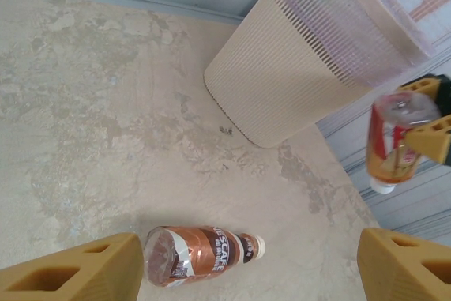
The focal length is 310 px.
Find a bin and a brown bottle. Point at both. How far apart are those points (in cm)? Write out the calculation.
Bin: pixel (295, 77), depth ≈ 43.2 cm
Brown bottle: pixel (202, 253), depth ≈ 31.1 cm
Gap in the image plane ≈ 22.9 cm
Depth gap = 43.2 - 31.1 = 12.1 cm
Total distance = √(gap in the image plane² + depth gap²) = √(22.9² + 12.1²) = 25.9 cm
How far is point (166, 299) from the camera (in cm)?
32.4
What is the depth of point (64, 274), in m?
0.072
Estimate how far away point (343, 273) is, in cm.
54.1
